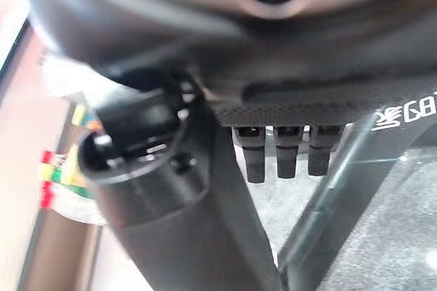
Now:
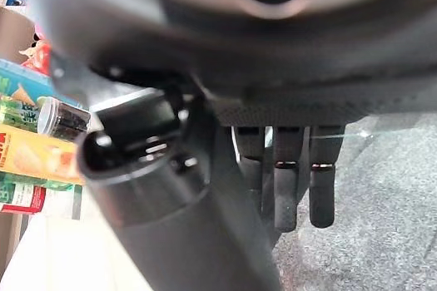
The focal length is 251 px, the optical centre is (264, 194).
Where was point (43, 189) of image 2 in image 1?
hidden
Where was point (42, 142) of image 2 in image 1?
hidden
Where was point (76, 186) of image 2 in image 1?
hidden
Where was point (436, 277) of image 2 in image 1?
out of view
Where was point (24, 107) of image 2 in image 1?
hidden
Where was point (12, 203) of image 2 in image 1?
hidden
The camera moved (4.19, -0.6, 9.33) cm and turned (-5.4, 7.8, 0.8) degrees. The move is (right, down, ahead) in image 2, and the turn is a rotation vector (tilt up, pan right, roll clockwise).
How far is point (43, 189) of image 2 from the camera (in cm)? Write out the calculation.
Same point in image 1: hidden, so can't triangulate
Estimated depth: about 46.7 cm
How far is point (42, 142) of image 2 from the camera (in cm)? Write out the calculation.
Same point in image 1: hidden, so can't triangulate
Estimated depth: about 38.7 cm
